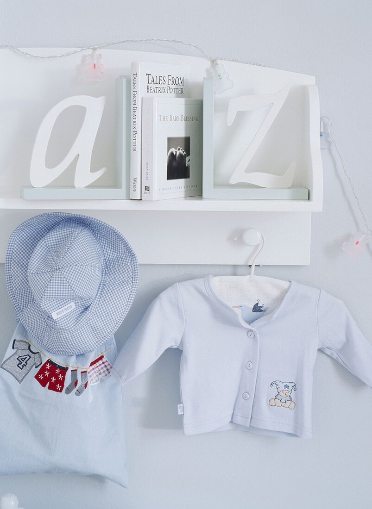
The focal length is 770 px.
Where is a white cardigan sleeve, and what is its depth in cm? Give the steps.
Location: (152, 336)
Edge pixels: (118, 382), (180, 294)
Span in pixels = √((180 - 118)² + (382 - 294)²) = 108 px
True span ≈ 20.3 cm
Depth = focal length · true span / span in pixels = 770 · 20.3 / 108 = 144.7 cm
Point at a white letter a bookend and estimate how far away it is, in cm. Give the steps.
Location: (76, 148)
Edge pixels: (42, 187), (92, 97)
Span in pixels = √((92 - 42)² + (187 - 97)²) = 103 px
True span ≈ 17.6 cm
Depth = focal length · true span / span in pixels = 770 · 17.6 / 103 = 131.6 cm
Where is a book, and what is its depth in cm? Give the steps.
Location: (144, 88)
Edge pixels: (130, 196), (162, 64)
Span in pixels = √((162 - 130)² + (196 - 64)²) = 136 px
True span ≈ 23.1 cm
Depth = focal length · true span / span in pixels = 770 · 23.1 / 136 = 130.8 cm
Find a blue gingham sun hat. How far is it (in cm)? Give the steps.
Location: (70, 280)
Edge pixels: (50, 212), (91, 350)
Span in pixels = √((91 - 50)² + (350 - 212)²) = 144 px
True span ≈ 26.1 cm
Depth = focal length · true span / span in pixels = 770 · 26.1 / 144 = 139.6 cm
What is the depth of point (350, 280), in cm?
150.3
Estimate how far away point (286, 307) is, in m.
1.445
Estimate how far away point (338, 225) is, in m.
1.491
